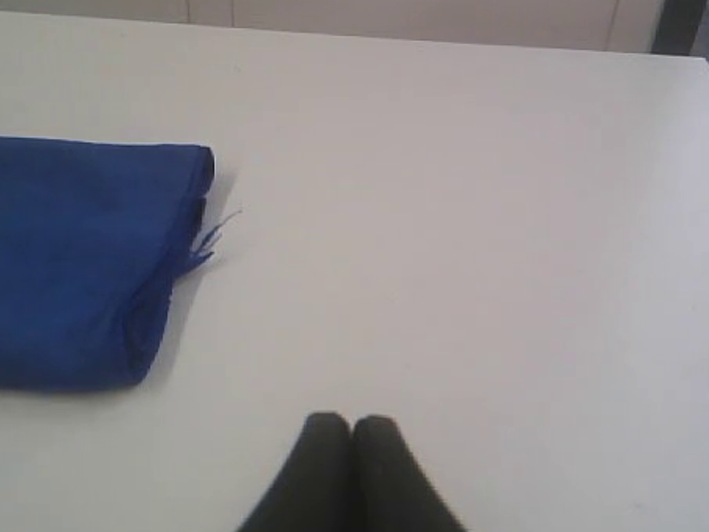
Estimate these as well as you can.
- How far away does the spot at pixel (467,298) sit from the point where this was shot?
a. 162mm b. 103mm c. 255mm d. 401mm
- d.
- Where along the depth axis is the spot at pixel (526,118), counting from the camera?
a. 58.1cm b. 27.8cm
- a.
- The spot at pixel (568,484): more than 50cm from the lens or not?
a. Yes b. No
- b.
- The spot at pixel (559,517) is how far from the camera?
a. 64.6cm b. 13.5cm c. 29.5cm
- c.
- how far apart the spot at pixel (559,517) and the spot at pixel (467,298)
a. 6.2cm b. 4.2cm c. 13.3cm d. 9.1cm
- c.
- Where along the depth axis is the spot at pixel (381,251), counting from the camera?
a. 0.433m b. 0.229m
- a.
